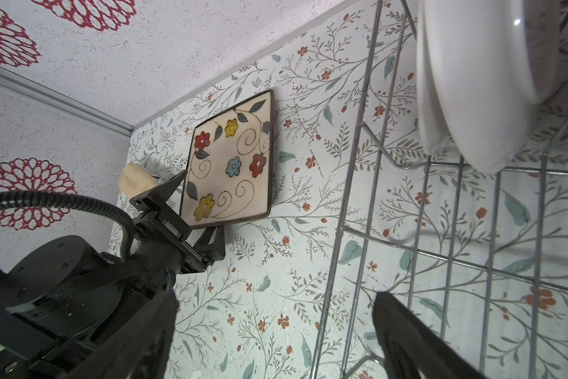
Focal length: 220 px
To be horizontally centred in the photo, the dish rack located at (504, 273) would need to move left.
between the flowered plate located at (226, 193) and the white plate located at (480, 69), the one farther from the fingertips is the flowered plate.
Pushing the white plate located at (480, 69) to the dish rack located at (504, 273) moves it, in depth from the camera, farther
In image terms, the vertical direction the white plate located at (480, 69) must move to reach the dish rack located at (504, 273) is down.
